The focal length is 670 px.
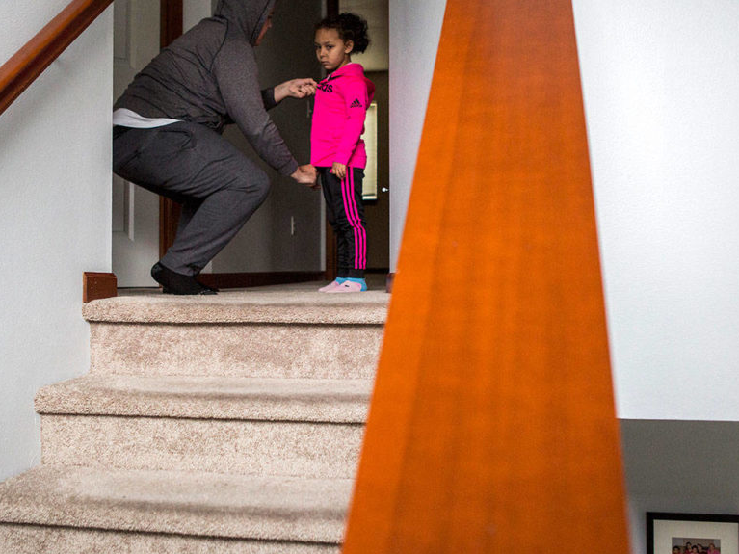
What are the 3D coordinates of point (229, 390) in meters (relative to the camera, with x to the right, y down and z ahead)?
(-0.29, 0.24, 1.38)

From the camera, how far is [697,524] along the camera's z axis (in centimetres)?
208

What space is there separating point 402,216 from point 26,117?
44.5 inches

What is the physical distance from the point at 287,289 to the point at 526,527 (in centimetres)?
295

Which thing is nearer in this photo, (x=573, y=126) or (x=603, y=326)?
(x=603, y=326)

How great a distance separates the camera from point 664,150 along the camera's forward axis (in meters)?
1.28

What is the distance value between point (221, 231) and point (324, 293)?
1.64 feet

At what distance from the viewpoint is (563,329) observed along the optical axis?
1.11ft

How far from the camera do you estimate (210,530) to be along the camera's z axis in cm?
109

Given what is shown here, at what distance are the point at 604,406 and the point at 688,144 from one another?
1.12 meters

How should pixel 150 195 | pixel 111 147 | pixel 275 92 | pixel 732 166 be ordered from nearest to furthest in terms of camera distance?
pixel 732 166
pixel 111 147
pixel 275 92
pixel 150 195

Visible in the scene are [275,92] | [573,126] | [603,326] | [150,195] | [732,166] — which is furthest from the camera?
[150,195]

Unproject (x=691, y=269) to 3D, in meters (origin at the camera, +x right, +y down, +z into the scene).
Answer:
(0.60, -0.01, 1.27)

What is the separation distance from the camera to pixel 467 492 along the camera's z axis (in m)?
0.29

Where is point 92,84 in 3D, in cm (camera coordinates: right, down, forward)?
(-71, -49, 168)

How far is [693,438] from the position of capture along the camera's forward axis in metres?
2.11

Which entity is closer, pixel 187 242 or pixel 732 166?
pixel 732 166

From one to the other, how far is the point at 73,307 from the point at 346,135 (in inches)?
53.0

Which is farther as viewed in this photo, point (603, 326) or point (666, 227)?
point (666, 227)

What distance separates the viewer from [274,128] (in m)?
2.16

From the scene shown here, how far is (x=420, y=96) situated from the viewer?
6.61 ft

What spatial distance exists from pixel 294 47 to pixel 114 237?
2416 millimetres

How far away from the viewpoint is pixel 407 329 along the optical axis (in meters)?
0.35
